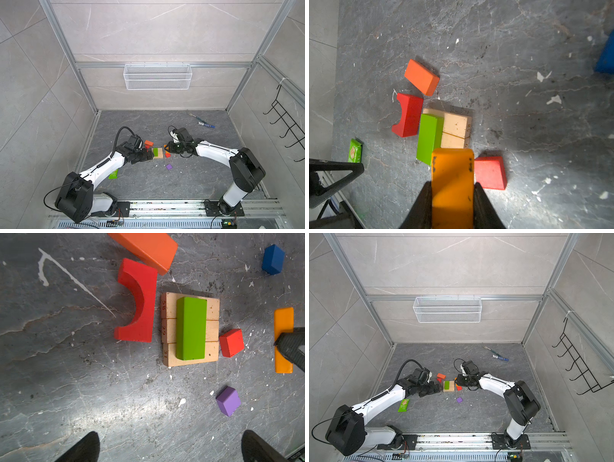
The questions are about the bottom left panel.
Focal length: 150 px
Of the arch @ (141, 301) and the purple cube @ (228, 400), the one with the larger depth is the purple cube.
For the green block @ (190, 328), the width is 3.3 cm.
From the image, the width of the purple cube @ (228, 400) is estimated at 3.5 cm.
From the lens, the tabletop @ (41, 380) is about 12.4 cm away.
